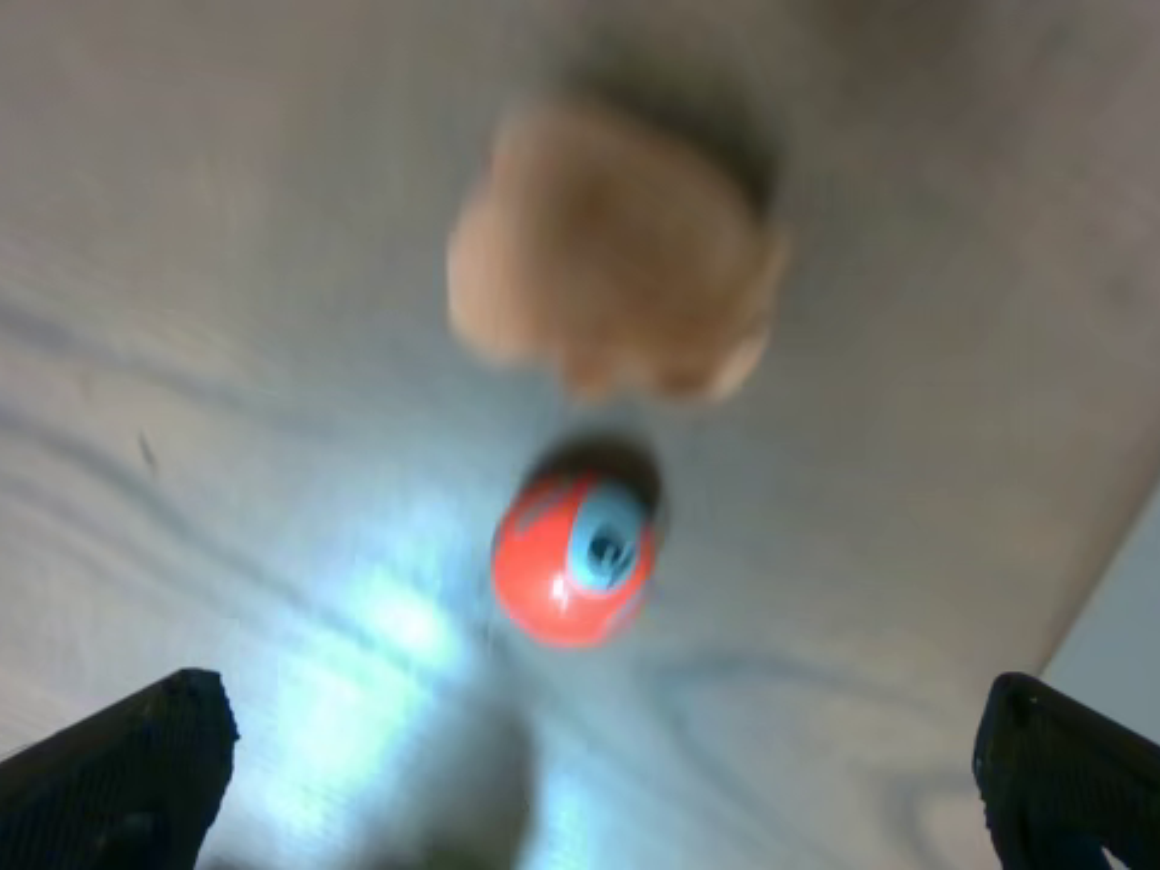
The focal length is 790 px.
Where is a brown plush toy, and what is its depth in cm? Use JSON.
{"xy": [617, 254], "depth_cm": 21.4}
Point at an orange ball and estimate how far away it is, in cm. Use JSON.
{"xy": [573, 554], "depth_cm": 25.7}
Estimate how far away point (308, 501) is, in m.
0.312
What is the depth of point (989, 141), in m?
0.296
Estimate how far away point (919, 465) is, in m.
0.311
